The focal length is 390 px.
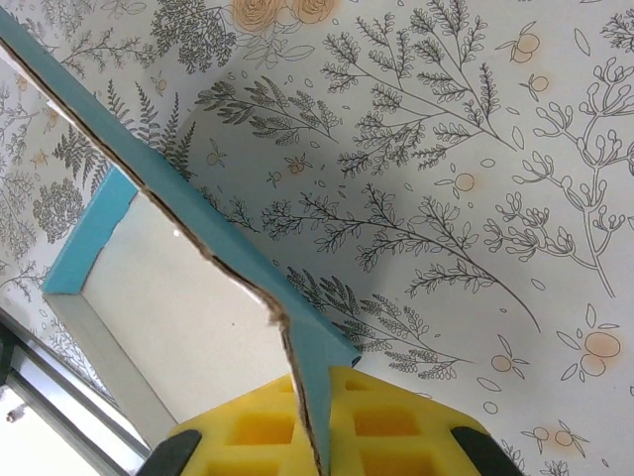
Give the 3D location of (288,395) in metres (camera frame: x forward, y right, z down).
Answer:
(0.076, -0.006, 0.031)

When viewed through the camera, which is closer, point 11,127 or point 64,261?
point 64,261

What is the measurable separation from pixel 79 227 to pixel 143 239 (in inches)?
1.67

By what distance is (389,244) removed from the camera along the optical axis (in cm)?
20.8

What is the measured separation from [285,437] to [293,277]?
0.529 feet

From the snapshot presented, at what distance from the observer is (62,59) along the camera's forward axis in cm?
32.5

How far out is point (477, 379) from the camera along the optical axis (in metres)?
0.189

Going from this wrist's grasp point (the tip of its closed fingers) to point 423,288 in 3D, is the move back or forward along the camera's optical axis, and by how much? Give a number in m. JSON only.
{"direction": "forward", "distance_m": 0.107}

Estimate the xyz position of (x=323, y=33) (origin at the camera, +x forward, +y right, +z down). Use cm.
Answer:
(22.3, 0.2, -11.9)

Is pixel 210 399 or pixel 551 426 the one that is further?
pixel 210 399

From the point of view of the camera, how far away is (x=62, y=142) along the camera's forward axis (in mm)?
324

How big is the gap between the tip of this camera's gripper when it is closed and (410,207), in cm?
13.0

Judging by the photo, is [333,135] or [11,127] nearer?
[333,135]

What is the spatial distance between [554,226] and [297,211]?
13.3 centimetres

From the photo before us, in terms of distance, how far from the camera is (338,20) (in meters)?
0.219

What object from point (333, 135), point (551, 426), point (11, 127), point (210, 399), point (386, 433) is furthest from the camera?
point (11, 127)

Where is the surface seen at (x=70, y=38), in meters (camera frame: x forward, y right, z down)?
(0.320, -0.208, -0.167)

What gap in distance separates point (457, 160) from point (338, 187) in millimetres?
65

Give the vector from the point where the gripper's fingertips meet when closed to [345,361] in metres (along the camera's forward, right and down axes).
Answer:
(0.106, 0.012, 0.028)

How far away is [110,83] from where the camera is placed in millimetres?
300

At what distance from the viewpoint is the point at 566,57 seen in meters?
0.173

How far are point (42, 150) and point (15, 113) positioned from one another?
55 millimetres

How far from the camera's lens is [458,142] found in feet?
0.633

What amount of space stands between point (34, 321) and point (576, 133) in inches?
16.78

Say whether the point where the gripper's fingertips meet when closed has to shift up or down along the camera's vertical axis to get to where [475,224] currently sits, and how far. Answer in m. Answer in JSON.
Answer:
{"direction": "up", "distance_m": 0.042}

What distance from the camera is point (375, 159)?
211 mm

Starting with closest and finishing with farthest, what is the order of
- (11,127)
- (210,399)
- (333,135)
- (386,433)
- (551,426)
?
(386,433), (551,426), (333,135), (210,399), (11,127)
